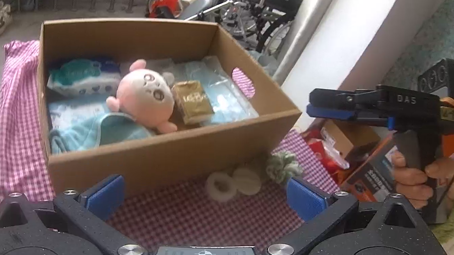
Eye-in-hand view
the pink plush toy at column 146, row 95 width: 0.09 m
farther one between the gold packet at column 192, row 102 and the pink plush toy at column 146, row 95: the gold packet
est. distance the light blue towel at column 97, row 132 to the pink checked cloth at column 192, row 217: 0.17 m
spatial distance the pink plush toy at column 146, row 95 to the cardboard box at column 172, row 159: 0.11 m
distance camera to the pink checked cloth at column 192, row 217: 0.32 m
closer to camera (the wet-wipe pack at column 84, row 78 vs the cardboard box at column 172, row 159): the cardboard box
